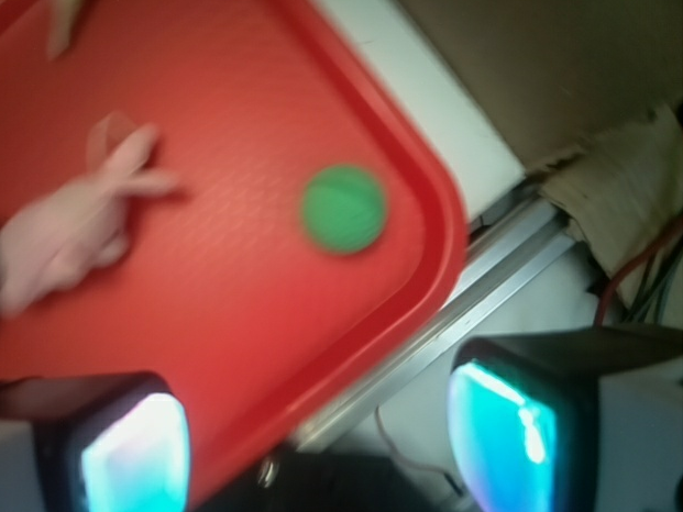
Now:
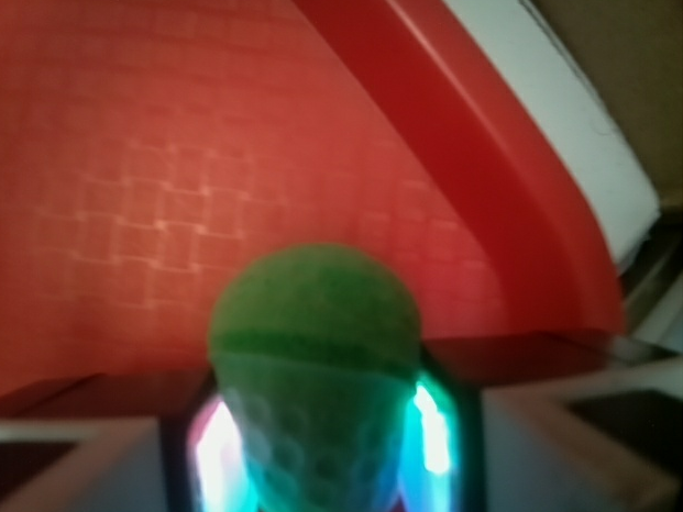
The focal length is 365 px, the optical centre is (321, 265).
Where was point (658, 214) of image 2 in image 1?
[522, 178]
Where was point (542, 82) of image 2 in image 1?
[454, 110]
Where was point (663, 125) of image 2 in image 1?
[515, 129]
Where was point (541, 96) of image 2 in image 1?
[452, 117]
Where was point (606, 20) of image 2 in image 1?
[480, 80]
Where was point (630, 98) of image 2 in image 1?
[499, 116]
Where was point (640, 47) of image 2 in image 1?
[496, 92]
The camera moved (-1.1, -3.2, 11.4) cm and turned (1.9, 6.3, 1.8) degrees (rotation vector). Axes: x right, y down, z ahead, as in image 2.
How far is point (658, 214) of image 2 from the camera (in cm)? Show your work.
Same point in image 1: (522, 178)
Lens distortion: too large to triangulate
Depth by eye ~ 10.0 cm
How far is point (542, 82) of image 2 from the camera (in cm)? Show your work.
Same point in image 1: (454, 110)
Lens distortion: too large to triangulate
Depth by eye ~ 9.4 cm
